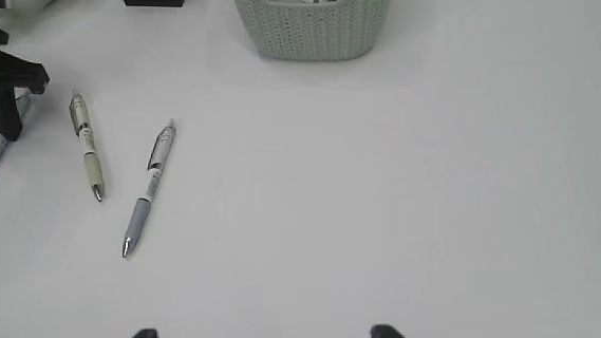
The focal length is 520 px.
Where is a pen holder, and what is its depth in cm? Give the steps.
Position in the image: (287, 31)
Opposite edges: (247, 30), (378, 30)
Apparent span = 378 - 247 = 131 px
Real span ~ 12.4 cm
Distance = focal length * real span / apparent span = 520 * 12.4 / 131 = 49.2 cm
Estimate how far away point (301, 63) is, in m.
0.524
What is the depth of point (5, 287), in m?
0.448
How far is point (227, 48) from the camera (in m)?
0.551
